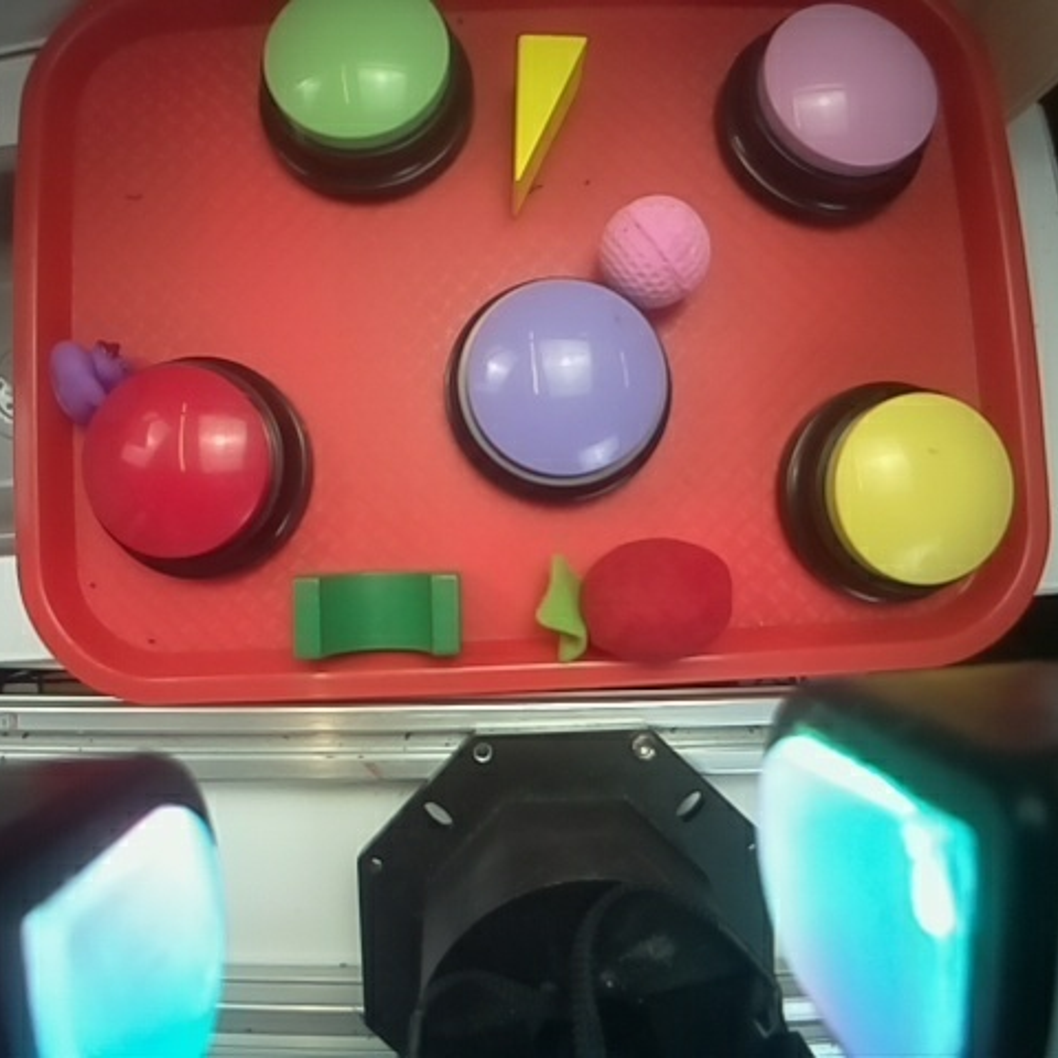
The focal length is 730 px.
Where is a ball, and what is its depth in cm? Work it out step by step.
Pixel: (657, 236)
Opposite edges: (617, 289), (695, 212)
Size in pixels = √((695 − 617)² + (289 − 212)²) = 110 px
True size ≈ 4.0 cm
Depth = focal length × true size ÷ size in pixels = 730 × 4.0 ÷ 110 = 26.5 cm
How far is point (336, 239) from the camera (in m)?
0.293
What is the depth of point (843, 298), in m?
0.296
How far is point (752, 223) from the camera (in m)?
0.297
